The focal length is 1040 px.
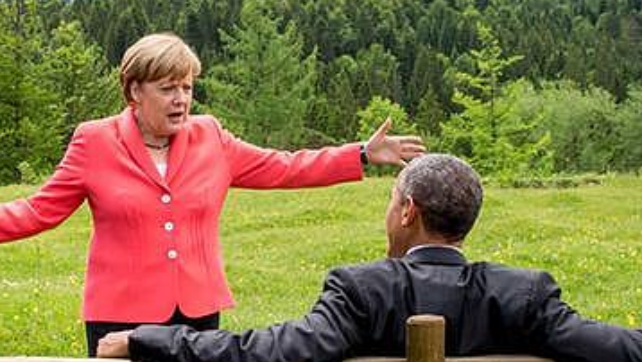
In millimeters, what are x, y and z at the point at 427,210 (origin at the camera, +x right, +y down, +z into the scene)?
(376, 104, 3664)

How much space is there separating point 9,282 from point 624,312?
900 cm

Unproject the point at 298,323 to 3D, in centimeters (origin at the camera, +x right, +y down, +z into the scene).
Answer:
(-7, 43, 316)

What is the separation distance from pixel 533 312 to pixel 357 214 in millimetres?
20700

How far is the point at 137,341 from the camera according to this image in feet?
10.3

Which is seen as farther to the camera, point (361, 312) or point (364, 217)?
point (364, 217)

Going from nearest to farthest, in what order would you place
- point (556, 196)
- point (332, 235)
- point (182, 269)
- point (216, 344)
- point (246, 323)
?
point (216, 344), point (182, 269), point (246, 323), point (332, 235), point (556, 196)

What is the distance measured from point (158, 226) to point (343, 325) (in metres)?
1.73

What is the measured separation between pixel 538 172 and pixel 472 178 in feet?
108

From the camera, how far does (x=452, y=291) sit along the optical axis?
3.38 metres

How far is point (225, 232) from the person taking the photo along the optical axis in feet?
73.1

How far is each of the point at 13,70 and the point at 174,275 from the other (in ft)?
143

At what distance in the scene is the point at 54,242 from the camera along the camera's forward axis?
20.7 m

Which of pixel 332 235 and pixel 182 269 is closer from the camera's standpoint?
pixel 182 269

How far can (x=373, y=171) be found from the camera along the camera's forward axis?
195 feet

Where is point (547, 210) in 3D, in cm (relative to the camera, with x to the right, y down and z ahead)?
(528, 69, 2413)

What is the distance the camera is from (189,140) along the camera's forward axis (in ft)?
16.2

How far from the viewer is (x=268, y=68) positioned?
2779 inches

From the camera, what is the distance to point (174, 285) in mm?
4714

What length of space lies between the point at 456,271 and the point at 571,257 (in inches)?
536

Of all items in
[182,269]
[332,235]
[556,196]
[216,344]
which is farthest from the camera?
[556,196]

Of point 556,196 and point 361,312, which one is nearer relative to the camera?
point 361,312

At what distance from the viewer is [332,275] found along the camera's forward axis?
11.2 feet
